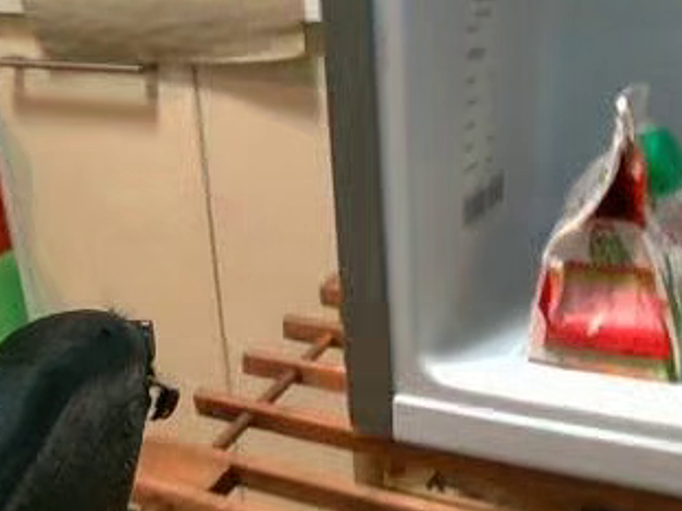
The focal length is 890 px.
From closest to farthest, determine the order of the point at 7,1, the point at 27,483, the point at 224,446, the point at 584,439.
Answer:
the point at 27,483, the point at 584,439, the point at 224,446, the point at 7,1

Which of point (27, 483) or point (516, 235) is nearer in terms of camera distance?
point (27, 483)

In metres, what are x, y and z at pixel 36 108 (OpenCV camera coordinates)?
(-0.343, -0.166, 1.021)

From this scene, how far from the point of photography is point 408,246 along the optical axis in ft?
1.212

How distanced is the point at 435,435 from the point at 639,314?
4.01 inches

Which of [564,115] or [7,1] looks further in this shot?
[7,1]

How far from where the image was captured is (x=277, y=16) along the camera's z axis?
2.712 feet

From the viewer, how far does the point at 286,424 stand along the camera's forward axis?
0.439 metres

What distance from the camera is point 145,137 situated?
0.966 meters

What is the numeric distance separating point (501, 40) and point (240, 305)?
61.1 cm

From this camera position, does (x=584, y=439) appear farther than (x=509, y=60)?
No

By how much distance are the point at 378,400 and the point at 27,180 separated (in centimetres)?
78.7

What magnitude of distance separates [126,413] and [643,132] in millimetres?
312

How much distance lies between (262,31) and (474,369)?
53.7 centimetres

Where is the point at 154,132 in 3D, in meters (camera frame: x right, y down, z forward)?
(-0.198, -0.131, 0.959)

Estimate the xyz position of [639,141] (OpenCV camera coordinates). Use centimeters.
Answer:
(11.9, -4.5, 34.9)

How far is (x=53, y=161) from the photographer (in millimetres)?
1037

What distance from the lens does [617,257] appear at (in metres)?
0.363

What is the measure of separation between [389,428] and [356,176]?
0.390 feet

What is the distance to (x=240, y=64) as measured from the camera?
34.67 inches

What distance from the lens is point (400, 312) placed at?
38.2cm

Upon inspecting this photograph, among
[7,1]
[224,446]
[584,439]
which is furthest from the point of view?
[7,1]

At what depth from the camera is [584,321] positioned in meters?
0.371
